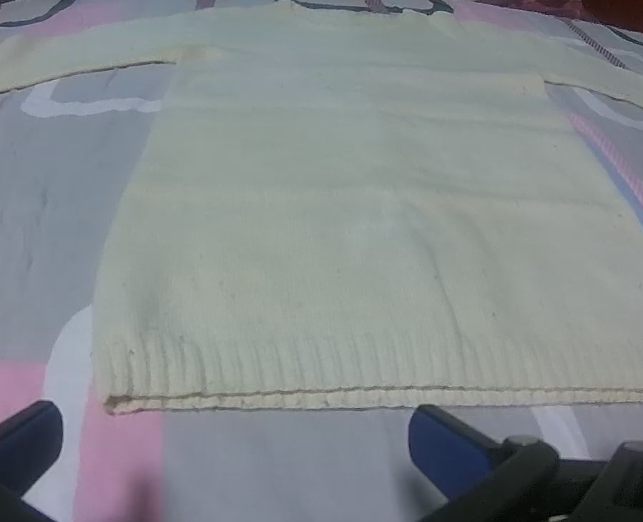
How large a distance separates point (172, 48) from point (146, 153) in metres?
0.212

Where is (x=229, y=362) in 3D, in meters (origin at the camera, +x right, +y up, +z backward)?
(-0.042, -0.047, -0.239)

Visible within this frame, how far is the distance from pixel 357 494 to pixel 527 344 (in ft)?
0.409

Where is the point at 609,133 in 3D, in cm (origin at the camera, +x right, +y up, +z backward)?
(29.1, 12.7, -46.5)

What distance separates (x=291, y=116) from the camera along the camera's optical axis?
16.41 inches

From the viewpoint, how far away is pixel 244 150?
374 mm

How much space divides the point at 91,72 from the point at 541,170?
0.428m

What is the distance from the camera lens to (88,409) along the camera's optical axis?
215mm

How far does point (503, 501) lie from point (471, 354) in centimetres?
18.6

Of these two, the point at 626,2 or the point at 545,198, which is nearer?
the point at 545,198

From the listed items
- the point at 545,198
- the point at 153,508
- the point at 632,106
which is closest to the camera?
the point at 153,508

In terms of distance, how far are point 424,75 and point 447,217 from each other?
0.226m

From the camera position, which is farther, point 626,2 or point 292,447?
point 626,2

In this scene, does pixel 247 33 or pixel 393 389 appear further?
pixel 247 33

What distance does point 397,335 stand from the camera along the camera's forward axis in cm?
26.2

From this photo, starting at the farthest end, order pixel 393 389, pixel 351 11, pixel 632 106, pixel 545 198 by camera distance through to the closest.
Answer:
pixel 351 11
pixel 632 106
pixel 545 198
pixel 393 389

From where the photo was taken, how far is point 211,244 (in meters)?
0.300

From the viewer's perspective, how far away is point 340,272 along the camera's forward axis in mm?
292

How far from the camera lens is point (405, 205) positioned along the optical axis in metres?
0.341

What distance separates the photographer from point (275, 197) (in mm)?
337

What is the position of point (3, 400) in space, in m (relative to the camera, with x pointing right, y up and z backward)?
(-0.147, -0.066, -0.211)

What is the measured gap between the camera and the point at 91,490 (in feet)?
0.615

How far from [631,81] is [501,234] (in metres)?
0.448
